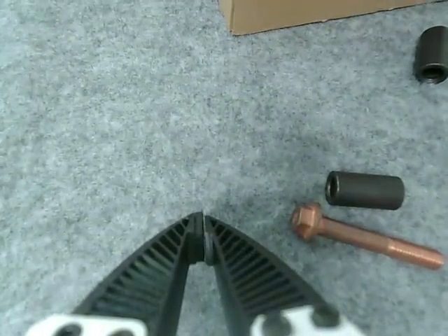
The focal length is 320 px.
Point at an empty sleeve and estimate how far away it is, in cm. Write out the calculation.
Position in the image: (364, 190)
Endpoints: (363, 207), (366, 174)
Span in the image = √((366 − 363)² + (207 − 174)²) = 33 px
Actual span ≈ 1.7 cm
Distance = focal length × actual span ÷ span in the image = 320 × 1.7 ÷ 33 = 16.5 cm
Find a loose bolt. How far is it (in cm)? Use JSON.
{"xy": [364, 241], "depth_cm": 15.5}
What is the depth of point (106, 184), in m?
0.168
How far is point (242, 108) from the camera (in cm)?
19.0
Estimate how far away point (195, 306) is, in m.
0.147
